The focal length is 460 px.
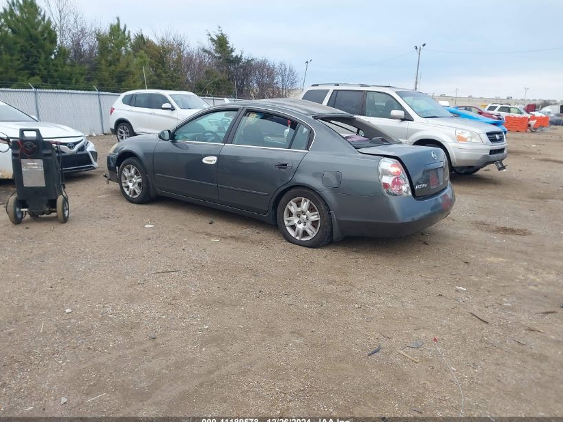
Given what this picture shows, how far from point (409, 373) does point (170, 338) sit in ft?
5.57

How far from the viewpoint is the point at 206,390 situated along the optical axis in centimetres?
279

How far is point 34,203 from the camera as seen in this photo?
594cm

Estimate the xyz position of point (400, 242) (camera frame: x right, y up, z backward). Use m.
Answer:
(1.47, -0.38, -5.69)

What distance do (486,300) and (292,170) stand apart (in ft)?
8.00

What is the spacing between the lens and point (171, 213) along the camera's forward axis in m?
6.71

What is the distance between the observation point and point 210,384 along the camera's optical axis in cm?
285

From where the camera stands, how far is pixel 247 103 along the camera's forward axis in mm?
6047

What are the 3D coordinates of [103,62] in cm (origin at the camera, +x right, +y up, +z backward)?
(-1110, 927, -2863)

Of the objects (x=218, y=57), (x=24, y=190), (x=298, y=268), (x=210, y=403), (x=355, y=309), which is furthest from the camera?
(x=218, y=57)

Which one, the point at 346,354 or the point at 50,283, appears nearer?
the point at 346,354

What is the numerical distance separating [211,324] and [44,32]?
26.6 m

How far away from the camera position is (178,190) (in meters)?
6.46

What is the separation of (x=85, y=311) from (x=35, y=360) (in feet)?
2.27

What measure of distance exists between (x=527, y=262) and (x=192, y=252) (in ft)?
12.3

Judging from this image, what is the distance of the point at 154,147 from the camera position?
6.69m

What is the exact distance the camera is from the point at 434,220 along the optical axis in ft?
17.3

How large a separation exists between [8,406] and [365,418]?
6.70 ft

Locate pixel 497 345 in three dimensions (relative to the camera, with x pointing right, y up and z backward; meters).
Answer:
(1.59, -0.99, -3.39)

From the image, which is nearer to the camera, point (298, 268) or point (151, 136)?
point (298, 268)

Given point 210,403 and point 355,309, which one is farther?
point 355,309

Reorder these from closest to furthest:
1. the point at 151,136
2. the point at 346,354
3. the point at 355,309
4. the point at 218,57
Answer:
the point at 346,354
the point at 355,309
the point at 151,136
the point at 218,57

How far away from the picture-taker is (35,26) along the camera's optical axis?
24.5 metres
